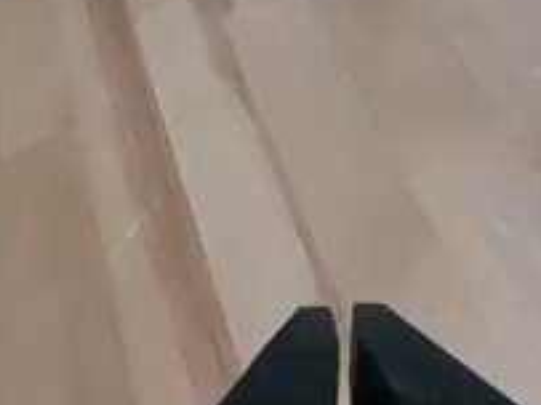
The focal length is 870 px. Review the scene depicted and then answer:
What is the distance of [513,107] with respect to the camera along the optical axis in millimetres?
368

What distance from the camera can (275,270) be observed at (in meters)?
0.37

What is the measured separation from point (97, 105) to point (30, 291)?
0.371 feet

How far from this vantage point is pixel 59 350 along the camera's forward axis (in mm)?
386

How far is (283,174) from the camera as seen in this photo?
0.39m

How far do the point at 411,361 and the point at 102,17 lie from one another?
1.495 feet

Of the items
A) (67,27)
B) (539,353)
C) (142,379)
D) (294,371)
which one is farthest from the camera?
(67,27)

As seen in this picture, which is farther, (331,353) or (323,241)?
(323,241)

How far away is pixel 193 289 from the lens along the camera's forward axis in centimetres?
37.8

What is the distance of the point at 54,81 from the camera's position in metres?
0.49

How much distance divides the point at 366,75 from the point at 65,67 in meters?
0.19

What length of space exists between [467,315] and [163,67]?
0.733 feet

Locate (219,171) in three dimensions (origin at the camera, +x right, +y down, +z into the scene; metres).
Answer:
(-0.024, -0.015, 0.409)

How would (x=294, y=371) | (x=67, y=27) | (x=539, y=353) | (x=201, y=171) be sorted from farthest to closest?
(x=67, y=27) > (x=201, y=171) > (x=539, y=353) > (x=294, y=371)

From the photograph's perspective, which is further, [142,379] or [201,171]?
[201,171]

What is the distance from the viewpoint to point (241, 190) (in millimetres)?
398

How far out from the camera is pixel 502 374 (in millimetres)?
308

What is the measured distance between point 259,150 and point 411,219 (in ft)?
0.28

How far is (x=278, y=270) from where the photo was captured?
1.203 ft

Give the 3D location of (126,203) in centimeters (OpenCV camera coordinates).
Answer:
(-7.0, 0.1, 42.0)

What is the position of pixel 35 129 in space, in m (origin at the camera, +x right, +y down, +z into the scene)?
(-0.130, -0.041, 0.476)

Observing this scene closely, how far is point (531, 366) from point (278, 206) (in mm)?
131

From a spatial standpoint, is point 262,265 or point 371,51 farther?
point 371,51
